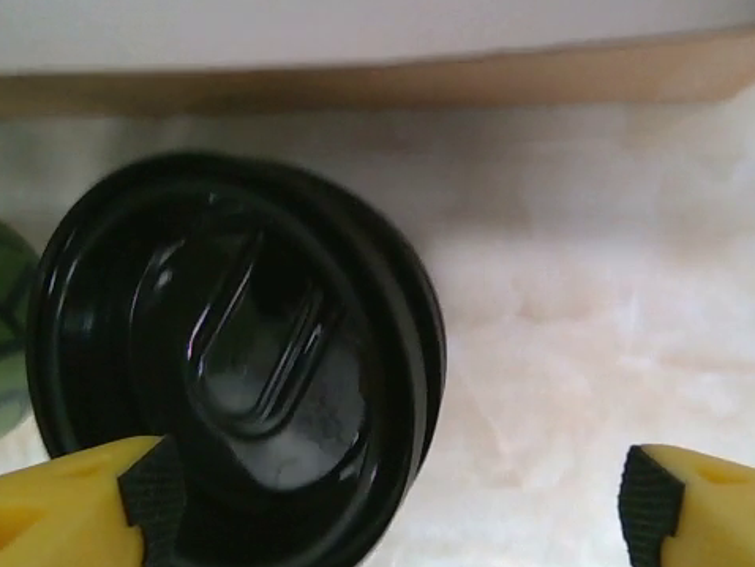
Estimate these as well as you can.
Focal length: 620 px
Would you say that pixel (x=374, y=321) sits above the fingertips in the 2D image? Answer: yes
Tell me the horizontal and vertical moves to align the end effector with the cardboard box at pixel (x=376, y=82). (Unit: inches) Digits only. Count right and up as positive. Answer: (-0.2, 1.8)
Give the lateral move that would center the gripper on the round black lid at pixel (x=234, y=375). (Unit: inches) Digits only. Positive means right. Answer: -1.6
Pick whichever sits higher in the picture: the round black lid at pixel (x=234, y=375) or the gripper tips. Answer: the round black lid at pixel (x=234, y=375)
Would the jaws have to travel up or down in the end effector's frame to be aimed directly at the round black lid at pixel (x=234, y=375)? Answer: down
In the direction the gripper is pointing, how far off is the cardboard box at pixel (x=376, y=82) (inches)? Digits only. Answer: 2.2
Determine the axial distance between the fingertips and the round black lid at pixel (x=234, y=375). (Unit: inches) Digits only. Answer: 2.0
